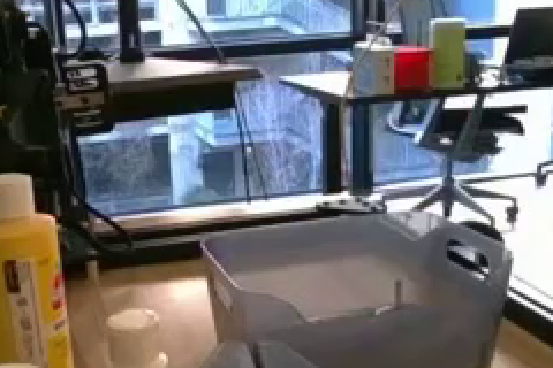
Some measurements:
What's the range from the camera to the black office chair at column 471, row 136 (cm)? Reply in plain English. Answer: Maybe 339cm.
